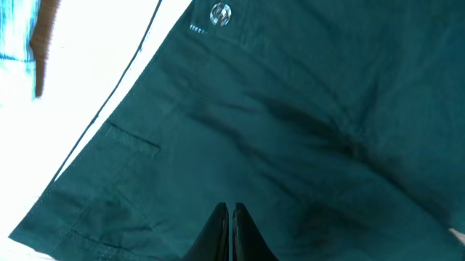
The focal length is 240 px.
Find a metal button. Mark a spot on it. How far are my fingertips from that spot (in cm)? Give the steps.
Where the fingertips would meet: pixel (230, 214), depth ≈ 9.5 cm
Metal button: pixel (220, 13), depth ≈ 18.4 cm
Ahead = object depth - fingertip depth = 18.4 - 9.5 = 8.9 cm
Right of the fingertips ≈ -0.9 cm
Down from the fingertips ≈ -12.6 cm
Distance = √(ahead² + right² + down²) = √(8.9² + (-0.9)² + (-12.6)²) = 15.5 cm
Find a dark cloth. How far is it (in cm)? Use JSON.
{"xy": [291, 109], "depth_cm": 20.9}
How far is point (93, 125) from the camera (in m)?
0.20
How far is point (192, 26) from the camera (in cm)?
18.5
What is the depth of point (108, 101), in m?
0.20
